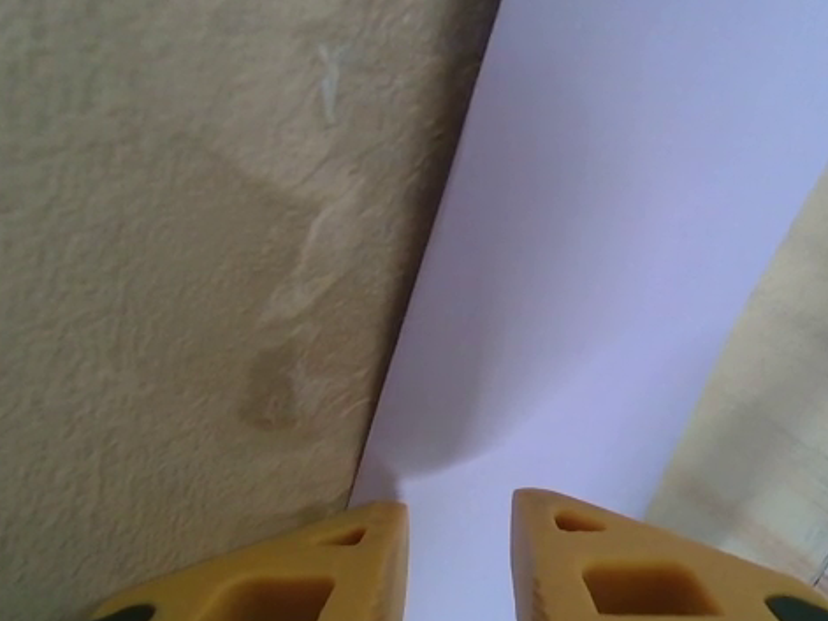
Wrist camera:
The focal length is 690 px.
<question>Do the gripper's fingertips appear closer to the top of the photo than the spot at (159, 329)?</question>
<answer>no</answer>
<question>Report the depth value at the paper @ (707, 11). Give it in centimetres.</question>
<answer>8.7</answer>
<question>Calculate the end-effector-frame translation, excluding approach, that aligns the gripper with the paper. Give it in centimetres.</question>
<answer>right by 3.3 / up by 6.3</answer>
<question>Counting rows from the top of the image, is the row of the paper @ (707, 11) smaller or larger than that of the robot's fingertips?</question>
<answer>smaller</answer>
